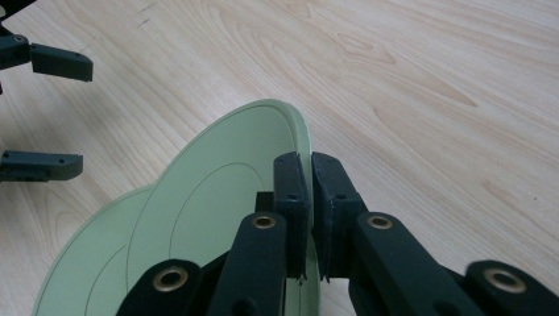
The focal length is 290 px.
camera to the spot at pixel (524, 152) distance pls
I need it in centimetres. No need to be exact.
20 centimetres
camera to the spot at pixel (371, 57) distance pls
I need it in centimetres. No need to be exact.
25 centimetres
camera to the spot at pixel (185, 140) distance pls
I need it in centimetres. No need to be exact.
24 centimetres
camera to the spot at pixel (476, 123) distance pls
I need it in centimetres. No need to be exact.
21 centimetres
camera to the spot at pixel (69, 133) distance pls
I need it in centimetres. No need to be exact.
26 centimetres
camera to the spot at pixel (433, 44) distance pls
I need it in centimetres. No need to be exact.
25 centimetres
